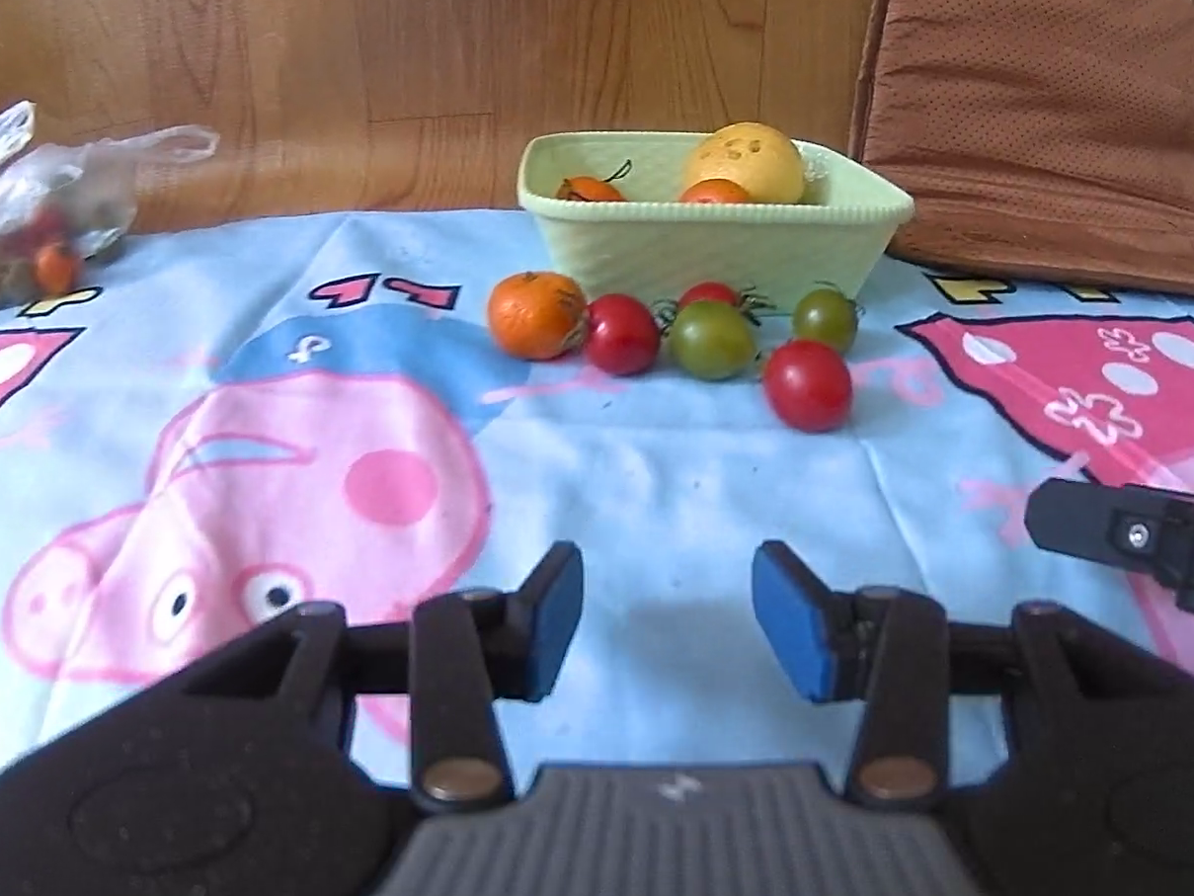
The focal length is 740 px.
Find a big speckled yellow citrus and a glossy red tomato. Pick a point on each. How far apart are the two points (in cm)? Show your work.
Big speckled yellow citrus: at (743, 162), depth ≈ 37.3 cm
Glossy red tomato: at (809, 385), depth ≈ 23.5 cm
Offset across the image ≈ 11.8 cm
Depth offset = 37.3 - 23.5 = 13.8 cm
Straight-line distance = √(offset across the image² + depth offset²) = √(11.8² + 13.8²) = 18.2 cm
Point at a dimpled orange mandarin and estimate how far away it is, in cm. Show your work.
Location: (537, 314)
Edge pixels: (537, 271), (537, 361)
Apparent size = 361 - 271 = 90 px
Actual size ≈ 3.3 cm
Depth = focal length · actual size / apparent size = 740 · 3.3 / 90 = 27.1 cm
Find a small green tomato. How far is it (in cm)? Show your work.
Location: (826, 319)
Edge pixels: (796, 307), (856, 329)
Apparent size = √((856 - 796)² + (329 - 307)²) = 64 px
Actual size ≈ 2.5 cm
Depth = focal length · actual size / apparent size = 740 · 2.5 / 64 = 28.9 cm
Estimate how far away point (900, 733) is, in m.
0.066
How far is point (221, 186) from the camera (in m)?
0.428
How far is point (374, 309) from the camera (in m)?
0.301
